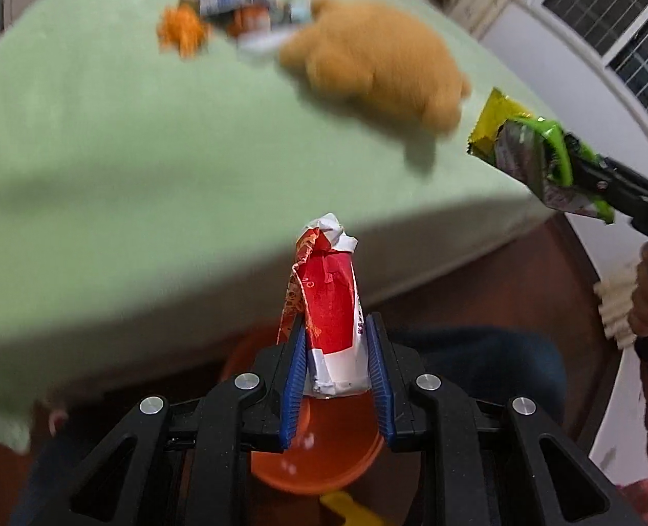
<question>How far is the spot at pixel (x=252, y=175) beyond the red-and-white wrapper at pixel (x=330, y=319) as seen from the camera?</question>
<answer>88 millimetres</answer>
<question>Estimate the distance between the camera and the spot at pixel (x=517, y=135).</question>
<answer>157 millimetres</answer>
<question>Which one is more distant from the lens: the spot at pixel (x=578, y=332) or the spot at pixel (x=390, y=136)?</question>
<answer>the spot at pixel (x=578, y=332)</answer>
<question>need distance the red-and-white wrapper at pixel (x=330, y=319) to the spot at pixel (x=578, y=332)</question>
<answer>1729 millimetres</answer>
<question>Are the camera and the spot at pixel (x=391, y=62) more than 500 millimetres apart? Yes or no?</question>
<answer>no</answer>
